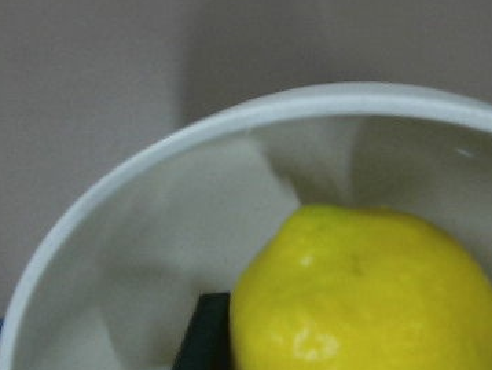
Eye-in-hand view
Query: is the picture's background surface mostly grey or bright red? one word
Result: Grey
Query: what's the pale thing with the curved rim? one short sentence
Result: It's a white bowl or similar round container.
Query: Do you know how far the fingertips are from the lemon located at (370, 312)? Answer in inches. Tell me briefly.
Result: About 1.2 in.
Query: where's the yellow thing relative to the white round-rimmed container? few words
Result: inside the white container
